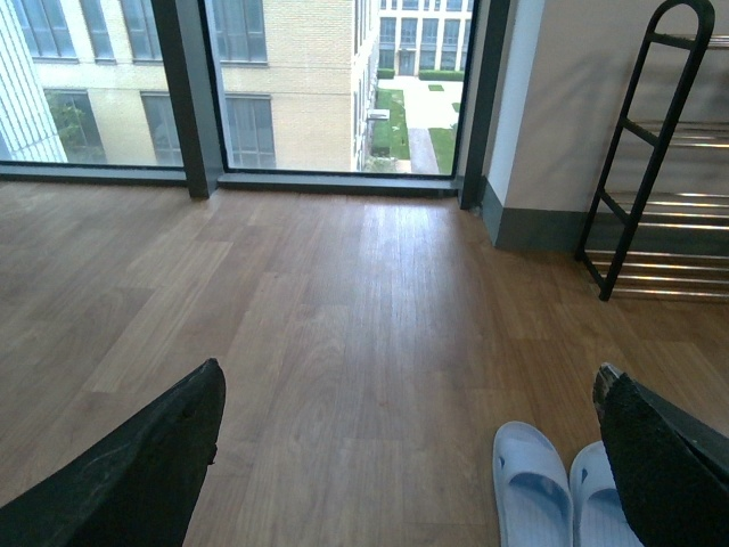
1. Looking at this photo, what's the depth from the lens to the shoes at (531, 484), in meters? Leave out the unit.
0.566
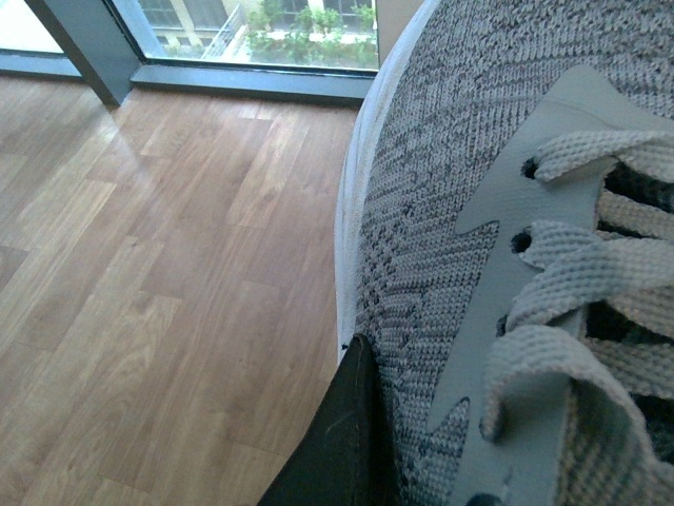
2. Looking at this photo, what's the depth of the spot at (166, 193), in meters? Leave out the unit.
0.960
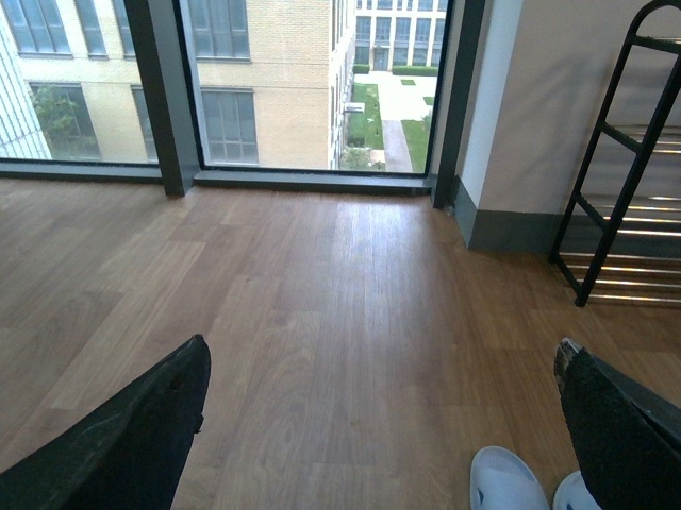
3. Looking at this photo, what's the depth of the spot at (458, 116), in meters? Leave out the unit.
1.185
